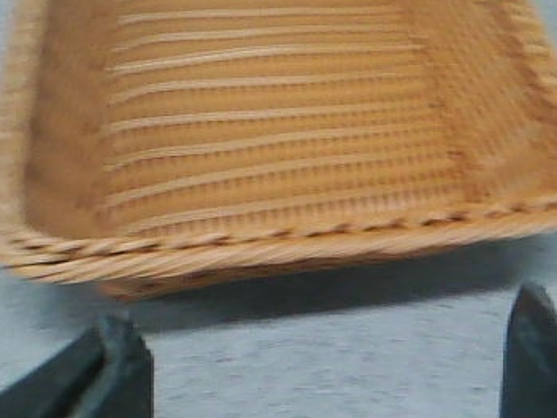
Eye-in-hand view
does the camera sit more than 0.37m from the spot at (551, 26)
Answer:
Yes.
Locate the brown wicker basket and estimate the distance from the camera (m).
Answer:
(267, 243), 0.275m
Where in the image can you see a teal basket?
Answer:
Not found.
